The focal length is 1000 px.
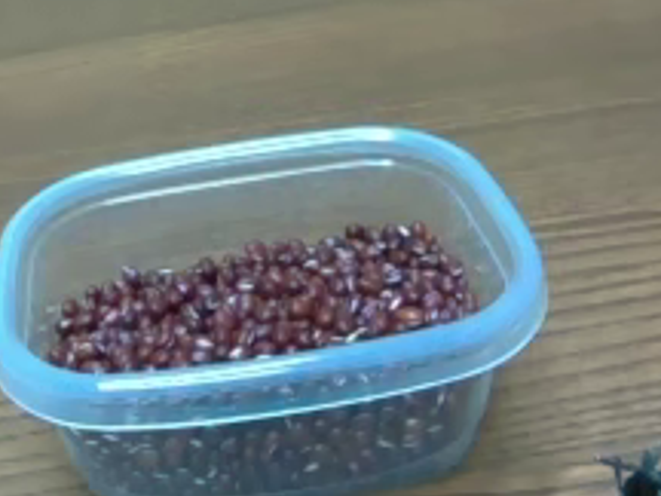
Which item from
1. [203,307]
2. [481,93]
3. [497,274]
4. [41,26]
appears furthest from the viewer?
[41,26]

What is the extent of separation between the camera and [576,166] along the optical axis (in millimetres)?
464

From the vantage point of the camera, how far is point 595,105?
1.664 ft

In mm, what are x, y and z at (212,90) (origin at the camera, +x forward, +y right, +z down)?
(547, -66, -87)

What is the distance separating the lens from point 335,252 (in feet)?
1.159

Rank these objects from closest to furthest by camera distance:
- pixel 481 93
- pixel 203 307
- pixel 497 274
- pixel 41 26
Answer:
pixel 497 274 → pixel 203 307 → pixel 481 93 → pixel 41 26

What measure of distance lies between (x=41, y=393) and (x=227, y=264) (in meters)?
0.109

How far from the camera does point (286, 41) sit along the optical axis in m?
0.591

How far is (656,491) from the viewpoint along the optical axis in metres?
0.098

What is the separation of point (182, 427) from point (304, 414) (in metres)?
0.035

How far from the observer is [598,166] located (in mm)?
463

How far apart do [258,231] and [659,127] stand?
22.2cm

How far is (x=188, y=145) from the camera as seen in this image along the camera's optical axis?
0.496m

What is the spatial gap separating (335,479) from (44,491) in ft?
0.315

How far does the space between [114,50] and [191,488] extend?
37.4cm

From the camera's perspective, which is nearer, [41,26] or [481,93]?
[481,93]

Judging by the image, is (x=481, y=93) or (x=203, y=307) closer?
(x=203, y=307)

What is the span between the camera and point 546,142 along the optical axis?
0.483 metres

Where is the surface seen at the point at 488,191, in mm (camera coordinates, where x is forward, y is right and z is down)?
(318, 46, -18)

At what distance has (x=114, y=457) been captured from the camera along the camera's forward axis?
0.281 m

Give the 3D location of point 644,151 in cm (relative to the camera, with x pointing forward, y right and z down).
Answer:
(47.1, 13.5, -4.4)

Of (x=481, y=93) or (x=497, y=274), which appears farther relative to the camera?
(x=481, y=93)

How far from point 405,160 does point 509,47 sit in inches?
9.69
